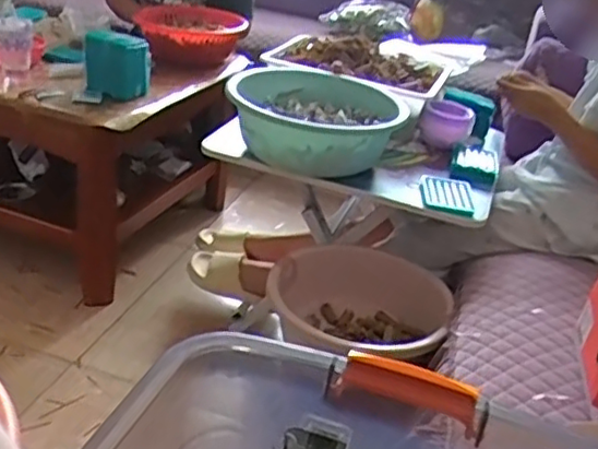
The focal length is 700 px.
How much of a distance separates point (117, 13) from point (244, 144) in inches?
50.26

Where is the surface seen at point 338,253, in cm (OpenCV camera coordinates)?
(7.8, 5.8, 136.6)

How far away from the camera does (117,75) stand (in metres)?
1.637

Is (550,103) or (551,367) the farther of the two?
(550,103)

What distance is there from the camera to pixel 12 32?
63.49 inches

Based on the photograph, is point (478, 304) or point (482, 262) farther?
point (482, 262)

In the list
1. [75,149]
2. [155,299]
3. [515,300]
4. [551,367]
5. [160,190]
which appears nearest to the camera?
[551,367]

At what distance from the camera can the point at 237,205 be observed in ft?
7.470

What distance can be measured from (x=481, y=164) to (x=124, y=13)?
149.3 cm

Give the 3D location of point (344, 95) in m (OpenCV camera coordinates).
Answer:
(0.095, -0.271, 1.464)

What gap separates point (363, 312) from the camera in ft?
4.561

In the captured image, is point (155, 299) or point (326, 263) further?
point (155, 299)

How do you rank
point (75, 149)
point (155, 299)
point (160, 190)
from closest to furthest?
point (75, 149)
point (155, 299)
point (160, 190)

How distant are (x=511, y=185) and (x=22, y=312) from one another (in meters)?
1.195

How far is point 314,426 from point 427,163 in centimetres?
110.8

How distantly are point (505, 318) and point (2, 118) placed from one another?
120.2 cm

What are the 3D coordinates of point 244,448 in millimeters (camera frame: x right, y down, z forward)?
(-36, 150, 470)

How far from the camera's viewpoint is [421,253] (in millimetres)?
1508

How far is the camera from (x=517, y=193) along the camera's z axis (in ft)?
4.817

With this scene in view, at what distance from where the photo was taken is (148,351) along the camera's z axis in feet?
5.326

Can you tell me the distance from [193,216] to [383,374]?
184.5cm

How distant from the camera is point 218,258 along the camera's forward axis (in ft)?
5.596

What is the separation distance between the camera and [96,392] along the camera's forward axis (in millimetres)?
1463
